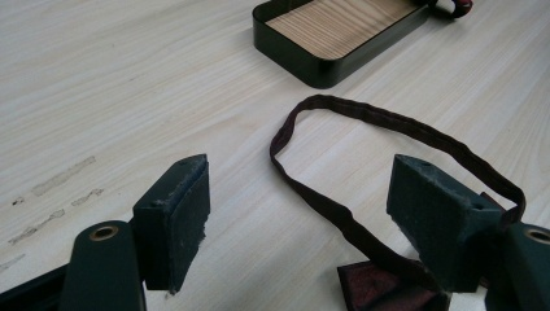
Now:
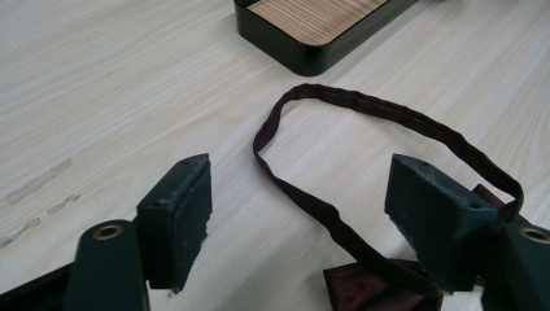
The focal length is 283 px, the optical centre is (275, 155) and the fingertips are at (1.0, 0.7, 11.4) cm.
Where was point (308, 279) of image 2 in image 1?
[321, 276]
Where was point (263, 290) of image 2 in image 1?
[279, 286]
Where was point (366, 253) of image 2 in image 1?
[379, 250]
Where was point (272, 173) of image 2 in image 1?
[288, 175]
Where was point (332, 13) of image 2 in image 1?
[343, 32]
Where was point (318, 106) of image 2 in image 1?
[330, 116]
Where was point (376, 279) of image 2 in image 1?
[387, 277]
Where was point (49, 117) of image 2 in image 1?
[75, 116]
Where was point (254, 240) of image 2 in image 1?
[270, 238]
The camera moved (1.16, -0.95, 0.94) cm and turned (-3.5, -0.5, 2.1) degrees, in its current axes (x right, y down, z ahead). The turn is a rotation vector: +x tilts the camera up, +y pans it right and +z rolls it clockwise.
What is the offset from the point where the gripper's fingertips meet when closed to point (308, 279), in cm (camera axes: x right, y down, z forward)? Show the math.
In image 1: (321, 276)
Lens distortion: small
Corrected for the turn = (321, 276) rotated by (3.5, 0.5, -2.1) degrees = (326, 254)
Shift in y = 254 - 279 = -25 px
Pixels from centre = 254 - 155 = 99 px
Depth = (focal length * move down - pixels from centre * move ahead) / shift = (283 * (-0.95) - 99 * 0.94) / (-25) = (-268.85 - 93.06) / (-25) = -361.91 / (-25) = 14.5 cm
Right of the camera = (x - centre x) * depth / focal length = (308 - 275) * 14.5 / 283 = 1.7 cm
Down from the camera = (y - centre y) * depth / focal length = (279 - 155) * 14.5 / 283 = 6.4 cm
From the fingertips = (right, down, depth) - fingertips = (1.7, 6.4, 14.5) - (1.0, 0.7, 11.4) = (0.7, 5.7, 3.1) cm
Would the fingertips close on that exact spot? no
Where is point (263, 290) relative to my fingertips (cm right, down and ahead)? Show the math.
In image 1: (279, 286)
Lens distortion: small
Corrected for the turn = (279, 286) rotated by (3.5, 0.5, -2.1) degrees = (286, 265)
Shift in y = 265 - 290 = -25 px
Pixels from centre = 265 - 155 = 110 px
Depth = (focal length * move down - pixels from centre * move ahead) / shift = (283 * (-0.95) - 110 * 0.94) / (-25) = (-268.85 - 103.4) / (-25) = -372.25 / (-25) = 14.9 cm
Right of the camera = (x - centre x) * depth / focal length = (263 - 275) * 14.9 / 283 = -0.6 cm
Down from the camera = (y - centre y) * depth / focal length = (290 - 155) * 14.9 / 283 = 7.1 cm
From the fingertips = (right, down, depth) - fingertips = (-0.6, 7.1, 14.9) - (1.0, 0.7, 11.4) = (-1.6, 6.4, 3.5) cm
Would the fingertips close on that exact spot? no
